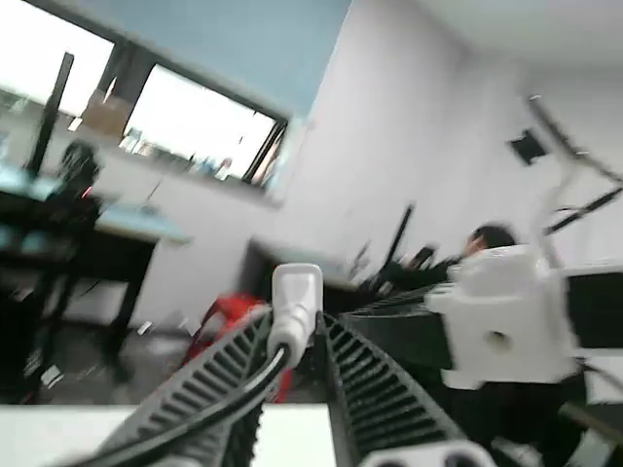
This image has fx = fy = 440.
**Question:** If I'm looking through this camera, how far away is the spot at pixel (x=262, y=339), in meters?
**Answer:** It's roughly 0.114 meters from the lens.

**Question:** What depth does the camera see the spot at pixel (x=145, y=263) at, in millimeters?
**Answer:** 1843 millimeters.

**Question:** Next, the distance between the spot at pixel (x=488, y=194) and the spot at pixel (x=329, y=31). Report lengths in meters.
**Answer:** Around 1.467 meters, point to point.

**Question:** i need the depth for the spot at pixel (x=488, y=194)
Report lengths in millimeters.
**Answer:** The spot at pixel (x=488, y=194) sits about 2939 millimeters away.

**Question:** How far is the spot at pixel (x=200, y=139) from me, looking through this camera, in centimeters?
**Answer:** That's 226.0 centimeters.

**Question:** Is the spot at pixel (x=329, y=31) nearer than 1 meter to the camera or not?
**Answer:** No

